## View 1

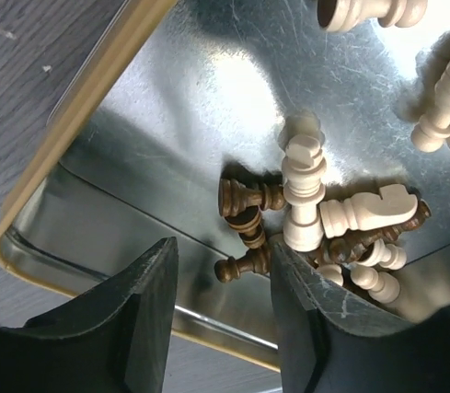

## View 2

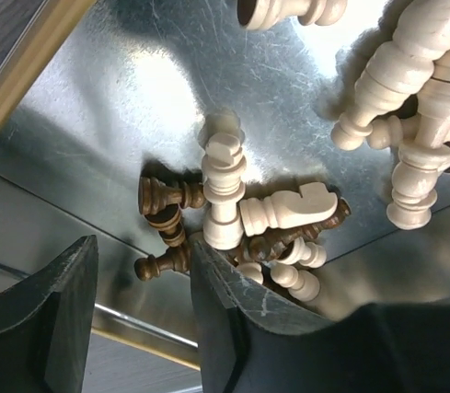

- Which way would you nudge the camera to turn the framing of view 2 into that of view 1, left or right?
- left
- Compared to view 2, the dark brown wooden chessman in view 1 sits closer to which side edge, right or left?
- right
